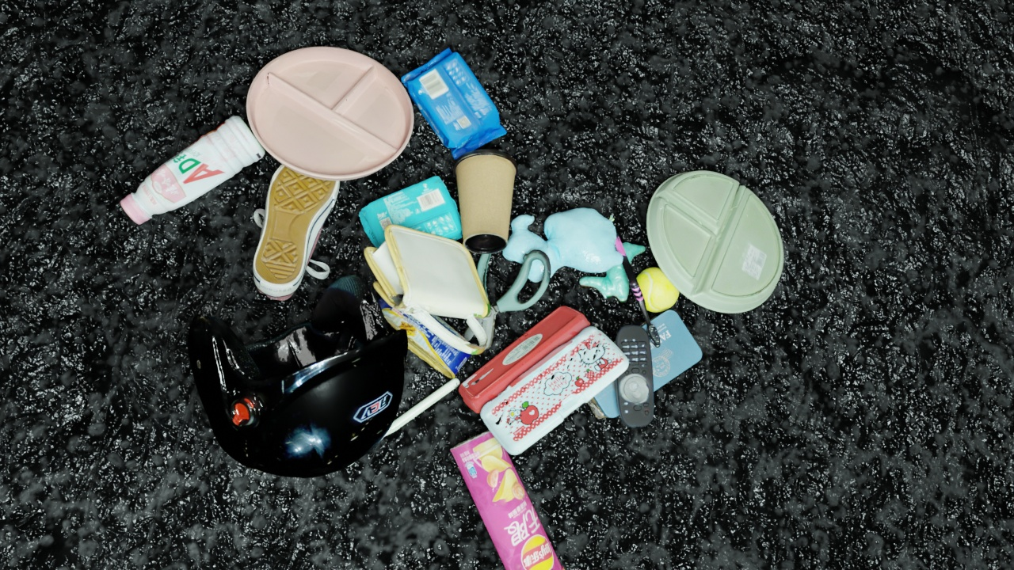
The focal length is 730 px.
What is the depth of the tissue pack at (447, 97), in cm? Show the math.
Endpoints: (425, 63), (481, 147)
Actual size ≈ 14.8 cm
Apparent size = √((481 − 425)² + (147 − 63)²) = 101 px
Distance from the camera = focal length × actual size ÷ apparent size = 730 × 14.8 ÷ 101 = 107.0 cm
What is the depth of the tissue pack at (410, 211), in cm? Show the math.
Endpoints: (367, 237), (455, 202)
Actual size ≈ 13.5 cm
Apparent size = √((455 − 367)² + (237 − 202)²) = 95 px
Distance from the camera = focal length × actual size ÷ apparent size = 730 × 13.5 ÷ 95 = 103.7 cm
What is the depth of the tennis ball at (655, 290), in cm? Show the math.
Endpoints: (649, 267), (664, 311)
Actual size ≈ 6.7 cm
Apparent size = √((664 − 649)² + (311 − 267)²) = 46 px
Distance from the camera = focal length × actual size ÷ apparent size = 730 × 6.7 ÷ 46 = 106.3 cm
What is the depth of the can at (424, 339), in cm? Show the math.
Endpoints: (378, 303), (467, 360)
Actual size ≈ 14.4 cm
Apparent size = √((467 − 378)² + (360 − 303)²) = 106 px
Distance from the camera = focal length × actual size ÷ apparent size = 730 × 14.4 ÷ 106 = 99.2 cm
